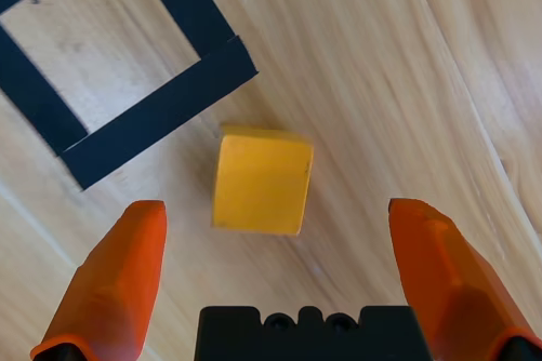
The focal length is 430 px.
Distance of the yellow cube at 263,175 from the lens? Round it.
18 centimetres

